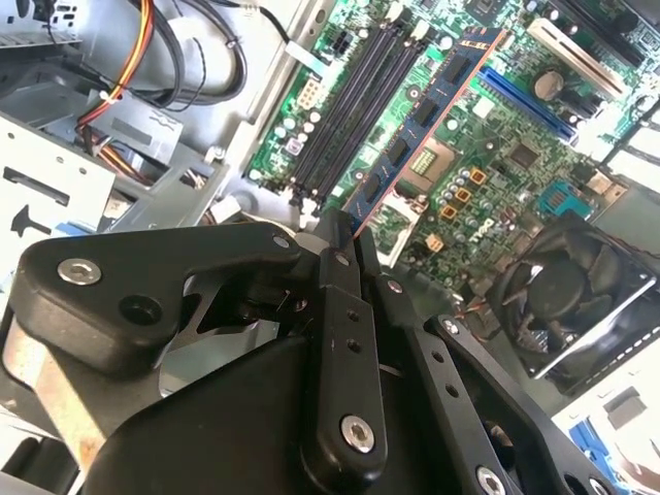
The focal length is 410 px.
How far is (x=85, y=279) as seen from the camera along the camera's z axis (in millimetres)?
68

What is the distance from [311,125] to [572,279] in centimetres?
21.0

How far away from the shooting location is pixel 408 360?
90 mm

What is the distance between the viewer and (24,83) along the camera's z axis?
243 millimetres

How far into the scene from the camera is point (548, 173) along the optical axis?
334mm

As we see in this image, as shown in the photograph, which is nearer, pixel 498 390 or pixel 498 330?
pixel 498 390

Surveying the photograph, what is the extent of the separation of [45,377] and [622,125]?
387mm

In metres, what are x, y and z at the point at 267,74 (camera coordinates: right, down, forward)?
(-0.047, -0.131, 0.308)

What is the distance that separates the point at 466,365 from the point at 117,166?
0.305m

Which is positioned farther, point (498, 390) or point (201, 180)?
point (201, 180)

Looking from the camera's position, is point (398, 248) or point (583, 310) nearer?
point (583, 310)

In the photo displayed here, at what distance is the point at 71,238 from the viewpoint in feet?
0.243

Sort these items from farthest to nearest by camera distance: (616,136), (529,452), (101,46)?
1. (616,136)
2. (101,46)
3. (529,452)

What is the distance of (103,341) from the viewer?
0.063 meters

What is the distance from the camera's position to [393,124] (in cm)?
31.5

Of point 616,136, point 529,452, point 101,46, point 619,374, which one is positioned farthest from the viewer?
point 616,136

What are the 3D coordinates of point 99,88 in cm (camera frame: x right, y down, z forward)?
(-14.8, -10.2, 26.0)

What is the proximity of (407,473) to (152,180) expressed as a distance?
12.46 inches

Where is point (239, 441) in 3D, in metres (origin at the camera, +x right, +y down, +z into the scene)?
(-0.013, 0.029, 0.061)

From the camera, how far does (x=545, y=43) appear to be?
0.279 m

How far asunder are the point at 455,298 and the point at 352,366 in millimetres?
339

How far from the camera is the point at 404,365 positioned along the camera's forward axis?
0.296 ft

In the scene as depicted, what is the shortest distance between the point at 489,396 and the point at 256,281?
0.063 meters
